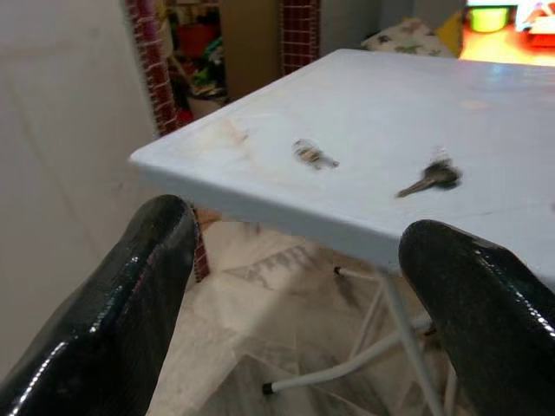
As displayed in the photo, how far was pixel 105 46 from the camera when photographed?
0.82m

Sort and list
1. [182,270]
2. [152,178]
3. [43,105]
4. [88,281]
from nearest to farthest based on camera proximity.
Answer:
[88,281] → [182,270] → [152,178] → [43,105]

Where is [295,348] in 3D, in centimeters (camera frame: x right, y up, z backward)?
(4.6, -42.4, -103.8)

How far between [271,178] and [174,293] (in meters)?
0.33

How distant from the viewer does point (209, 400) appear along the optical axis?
0.92m

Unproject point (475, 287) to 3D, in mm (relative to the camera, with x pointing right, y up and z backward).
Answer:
(40, -17, -72)

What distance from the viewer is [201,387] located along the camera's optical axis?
0.95 meters

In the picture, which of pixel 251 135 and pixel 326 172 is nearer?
pixel 326 172

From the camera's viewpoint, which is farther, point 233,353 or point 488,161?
point 233,353

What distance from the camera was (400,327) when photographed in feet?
2.13

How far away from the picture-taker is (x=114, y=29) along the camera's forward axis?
32.59 inches

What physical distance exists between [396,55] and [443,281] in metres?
1.01

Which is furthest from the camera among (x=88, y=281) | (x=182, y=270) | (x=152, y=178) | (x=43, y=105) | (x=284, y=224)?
(x=43, y=105)

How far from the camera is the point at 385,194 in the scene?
0.38m

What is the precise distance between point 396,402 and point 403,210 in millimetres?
750

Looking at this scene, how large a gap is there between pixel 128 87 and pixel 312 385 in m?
0.91

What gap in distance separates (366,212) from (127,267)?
307 millimetres

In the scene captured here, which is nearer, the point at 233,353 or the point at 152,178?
the point at 152,178

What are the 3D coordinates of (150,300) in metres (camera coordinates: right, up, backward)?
(-0.026, -0.019, -0.070)

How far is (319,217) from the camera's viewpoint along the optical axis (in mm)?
358

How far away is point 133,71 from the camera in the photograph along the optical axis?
87.8 cm

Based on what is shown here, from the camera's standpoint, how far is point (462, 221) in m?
0.33

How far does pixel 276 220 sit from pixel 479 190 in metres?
0.22
